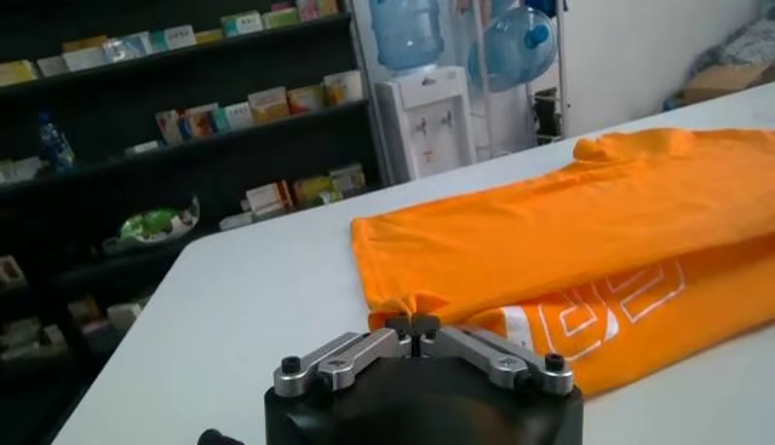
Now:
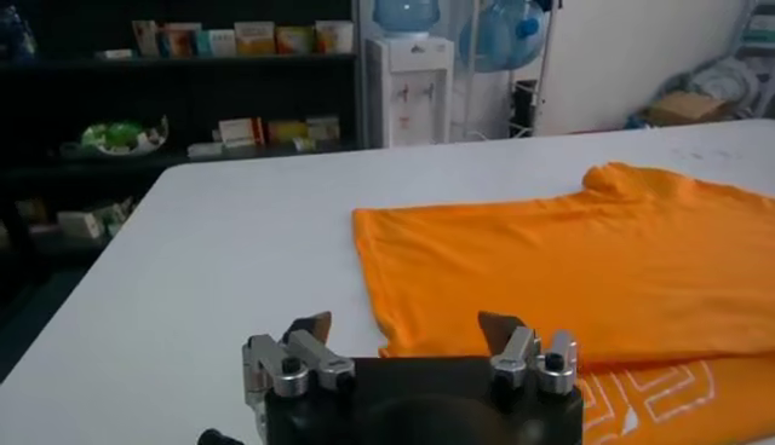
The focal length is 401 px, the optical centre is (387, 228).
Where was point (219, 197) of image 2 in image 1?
[242, 265]
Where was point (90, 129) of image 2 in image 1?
[127, 222]
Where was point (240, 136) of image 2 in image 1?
[268, 201]
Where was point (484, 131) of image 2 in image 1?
[512, 148]
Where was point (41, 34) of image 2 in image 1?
[76, 144]
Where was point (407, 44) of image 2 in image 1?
[417, 78]
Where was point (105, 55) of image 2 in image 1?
[134, 150]
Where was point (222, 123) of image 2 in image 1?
[249, 193]
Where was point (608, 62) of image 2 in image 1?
[627, 54]
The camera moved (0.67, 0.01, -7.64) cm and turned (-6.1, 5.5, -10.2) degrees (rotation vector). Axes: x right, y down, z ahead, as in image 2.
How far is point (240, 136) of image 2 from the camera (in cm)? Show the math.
Same point in image 1: (268, 201)
Lens distortion: small
Corrected for the turn = (268, 201) rotated by (6.1, -5.5, 10.2) degrees = (234, 131)
Shift in x = 234 - 240 = -6 px, too small to triangulate
Estimated depth ~ 171.3 cm
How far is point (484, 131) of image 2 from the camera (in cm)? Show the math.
Same point in image 1: (512, 148)
Lens distortion: small
Corrected for the turn = (512, 148) rotated by (6.1, -5.5, 10.2) degrees = (489, 126)
Shift in x = 489 - 484 = 5 px, too small to triangulate
Estimated depth ~ 207.1 cm
